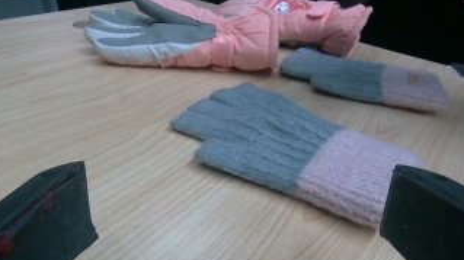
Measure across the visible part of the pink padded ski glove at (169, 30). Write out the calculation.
True span ≈ 20.1 cm
Opposite edges: (86, 27), (276, 34)
Apparent span = √((276 - 86)² + (34 - 27)²) = 190 px
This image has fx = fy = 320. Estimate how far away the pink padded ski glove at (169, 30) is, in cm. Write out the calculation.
Distance = focal length × true span / apparent span = 320 × 20.1 / 190 = 33.9 cm
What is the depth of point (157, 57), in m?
0.312
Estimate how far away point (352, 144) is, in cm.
20.3
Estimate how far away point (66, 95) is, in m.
0.268
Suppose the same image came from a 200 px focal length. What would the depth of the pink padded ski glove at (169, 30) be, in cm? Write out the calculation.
Distance = focal length × true span / apparent span = 200 × 20.1 / 190 = 21.2 cm
